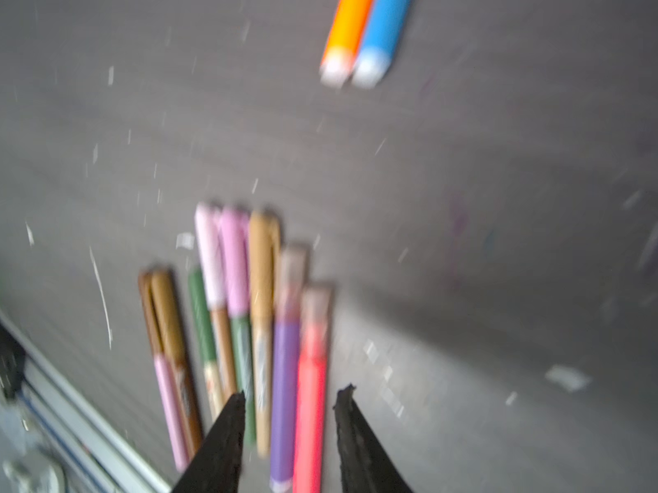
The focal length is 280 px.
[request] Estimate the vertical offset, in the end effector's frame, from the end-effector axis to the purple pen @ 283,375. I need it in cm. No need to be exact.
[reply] The up/down move of the end effector in its own frame that lines it up with the purple pen @ 283,375 is 4 centimetres down.
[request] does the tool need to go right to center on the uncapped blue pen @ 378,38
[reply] yes
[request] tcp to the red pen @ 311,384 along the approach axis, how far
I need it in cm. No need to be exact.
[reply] About 4 centimetres along the axis.
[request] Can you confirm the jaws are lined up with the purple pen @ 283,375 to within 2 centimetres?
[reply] no
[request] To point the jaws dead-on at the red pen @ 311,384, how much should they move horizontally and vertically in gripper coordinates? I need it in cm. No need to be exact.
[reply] The sideways and vertical offset from the gripper's axis to the red pen @ 311,384 is 1 centimetre right and 4 centimetres down.
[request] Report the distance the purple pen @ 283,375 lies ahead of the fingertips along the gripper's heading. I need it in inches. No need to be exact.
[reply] Still 2 inches.
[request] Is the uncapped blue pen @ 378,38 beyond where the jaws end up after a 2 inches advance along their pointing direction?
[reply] yes
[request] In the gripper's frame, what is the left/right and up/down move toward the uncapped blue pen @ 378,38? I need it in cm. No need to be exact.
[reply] Aligning the claw with the uncapped blue pen @ 378,38 in the gripper's own frame takes 4 centimetres right and 11 centimetres up.
